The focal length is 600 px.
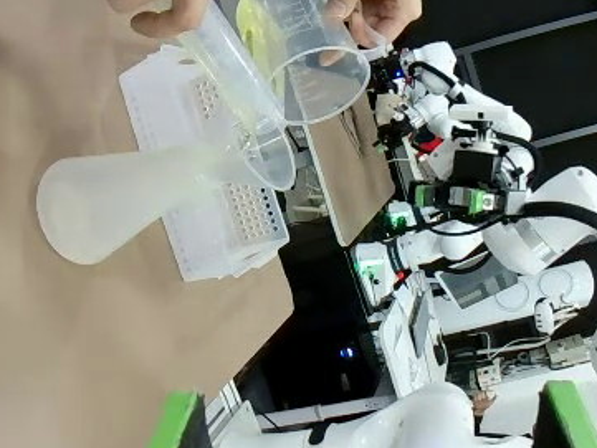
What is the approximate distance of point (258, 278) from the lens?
926 mm

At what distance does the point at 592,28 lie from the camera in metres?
4.030

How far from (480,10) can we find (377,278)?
315.0 centimetres

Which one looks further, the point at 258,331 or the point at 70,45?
the point at 258,331

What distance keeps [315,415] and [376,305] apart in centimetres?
45.6

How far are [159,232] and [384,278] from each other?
4.376 feet

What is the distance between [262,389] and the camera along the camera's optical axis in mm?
2659

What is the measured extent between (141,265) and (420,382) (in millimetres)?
1759

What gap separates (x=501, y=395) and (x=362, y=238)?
2.495 m

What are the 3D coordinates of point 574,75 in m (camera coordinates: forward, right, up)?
(4.151, 2.088, 1.160)

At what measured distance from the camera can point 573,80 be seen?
4166 mm

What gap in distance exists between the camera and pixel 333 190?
191.5 cm

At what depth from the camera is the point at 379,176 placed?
260.0 cm

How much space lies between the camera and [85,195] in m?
0.537

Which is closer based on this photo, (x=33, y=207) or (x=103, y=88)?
(x=33, y=207)

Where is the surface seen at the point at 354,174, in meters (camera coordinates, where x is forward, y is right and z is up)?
(2.210, 0.206, 0.184)

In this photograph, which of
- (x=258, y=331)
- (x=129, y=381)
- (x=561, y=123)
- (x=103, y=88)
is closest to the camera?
(x=129, y=381)

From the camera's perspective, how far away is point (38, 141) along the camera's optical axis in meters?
0.541

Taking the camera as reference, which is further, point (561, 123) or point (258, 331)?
point (561, 123)

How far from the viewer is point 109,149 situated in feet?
2.144

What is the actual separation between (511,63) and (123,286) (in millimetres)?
4294

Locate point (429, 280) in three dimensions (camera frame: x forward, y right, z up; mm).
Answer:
(2756, 610, -265)

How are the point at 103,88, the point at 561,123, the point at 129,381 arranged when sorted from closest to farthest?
the point at 129,381
the point at 103,88
the point at 561,123
